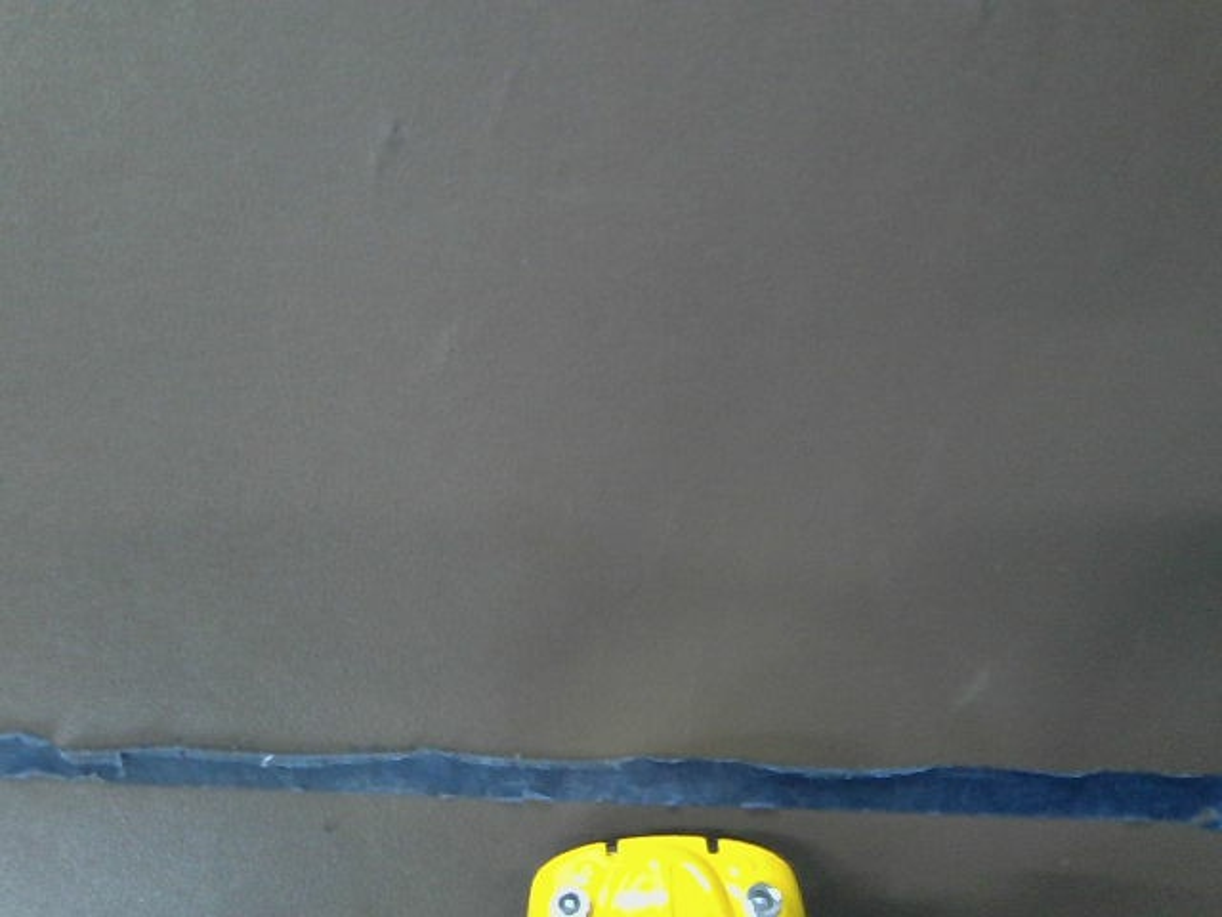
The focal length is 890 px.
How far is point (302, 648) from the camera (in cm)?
15.7
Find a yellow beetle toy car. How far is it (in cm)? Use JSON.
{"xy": [655, 874], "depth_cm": 15.0}
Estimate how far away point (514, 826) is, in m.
0.16
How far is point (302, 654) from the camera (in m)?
0.16
